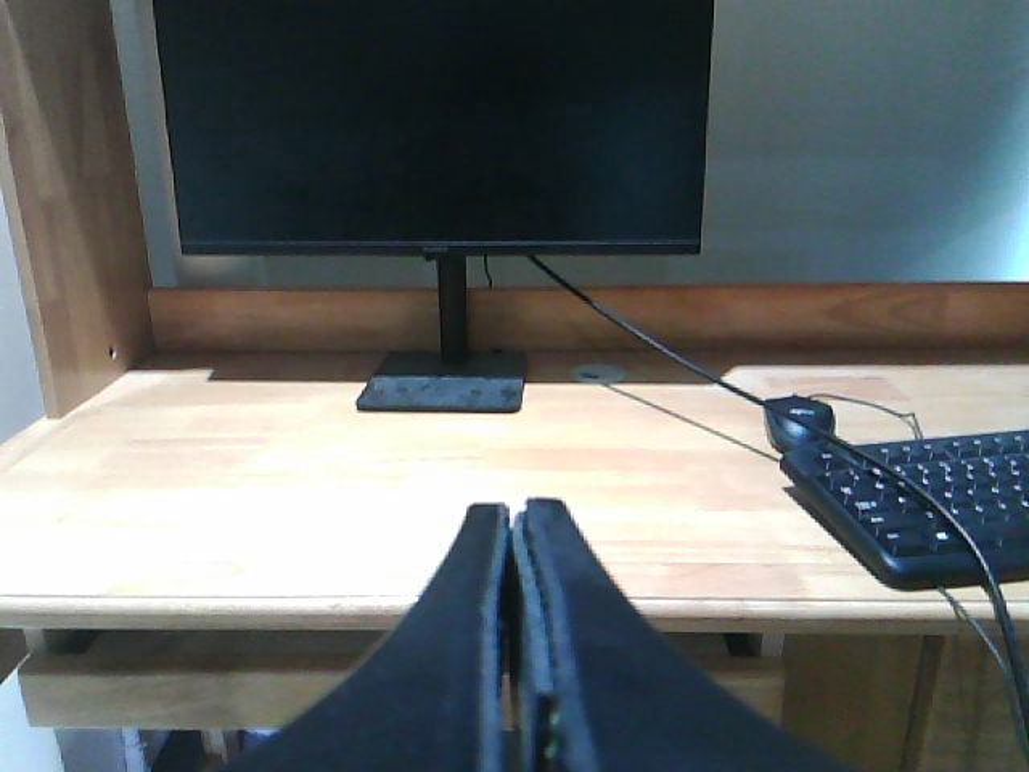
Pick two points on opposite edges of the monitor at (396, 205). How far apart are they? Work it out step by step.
Physical size ≈ 53.0 cm
Edges: (176, 205), (701, 205)
Apparent size = 701 - 176 = 525 px
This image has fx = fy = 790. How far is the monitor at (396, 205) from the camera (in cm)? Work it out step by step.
Depth = focal length * physical size / apparent size = 790 * 53.0 / 525 = 79.8 cm
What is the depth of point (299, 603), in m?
0.522
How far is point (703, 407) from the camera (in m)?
0.827
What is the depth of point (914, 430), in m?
0.769
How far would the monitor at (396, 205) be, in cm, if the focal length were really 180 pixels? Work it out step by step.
Depth = focal length * physical size / apparent size = 180 * 53.0 / 525 = 18.2 cm
